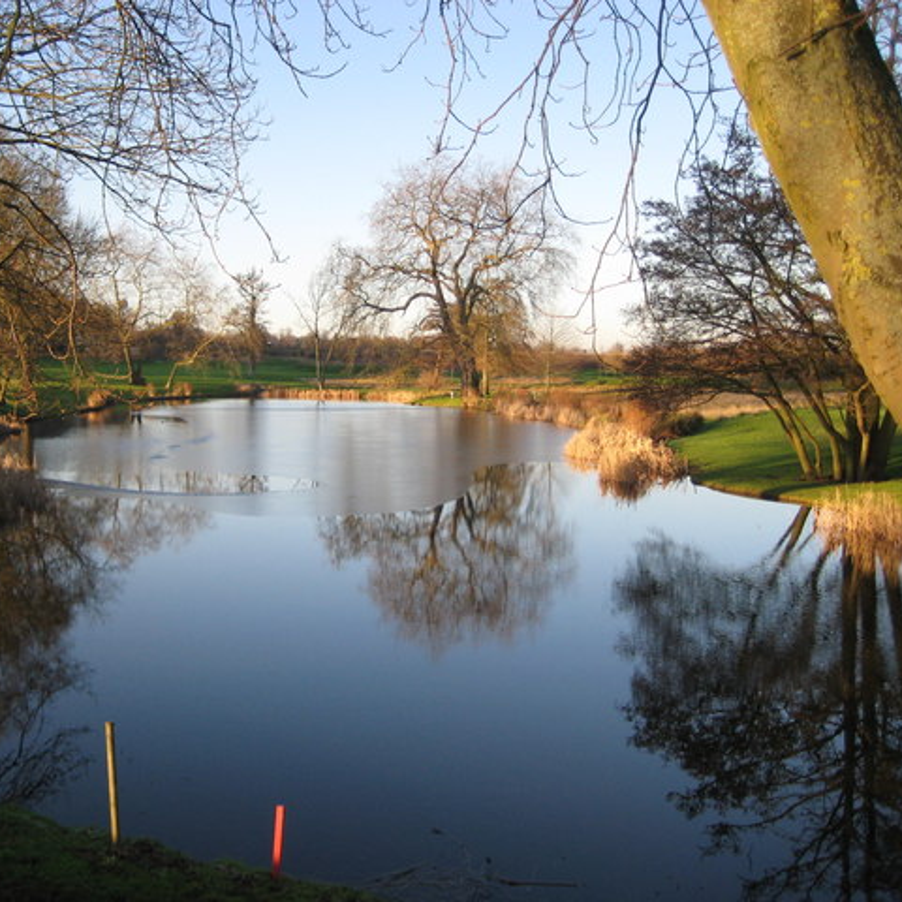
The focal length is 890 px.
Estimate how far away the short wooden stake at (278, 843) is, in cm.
421.1
